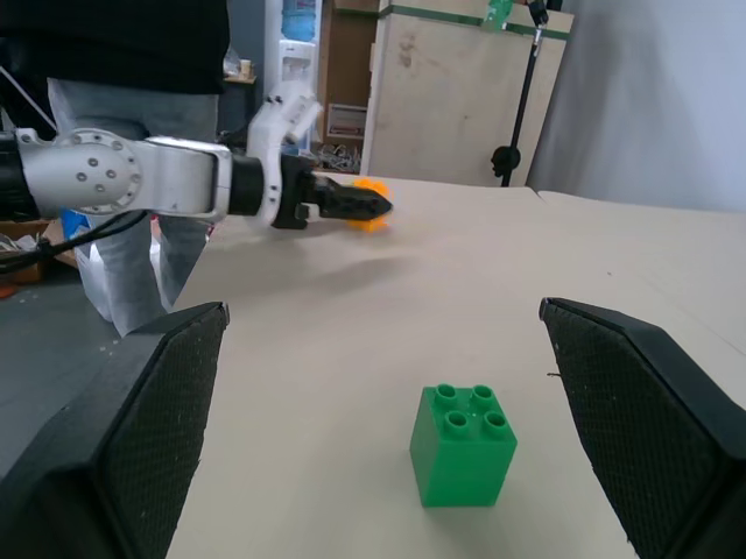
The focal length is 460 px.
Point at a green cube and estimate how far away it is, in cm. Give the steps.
Pixel: (462, 447)
Edge pixels: (463, 389), (463, 506)
Apparent span = 506 - 389 = 117 px
Actual span ≈ 4.9 cm
Depth = focal length * actual span / apparent span = 460 * 4.9 / 117 = 19.3 cm
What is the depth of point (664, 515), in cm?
6.4
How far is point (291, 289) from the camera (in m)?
0.34
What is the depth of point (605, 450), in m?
0.08
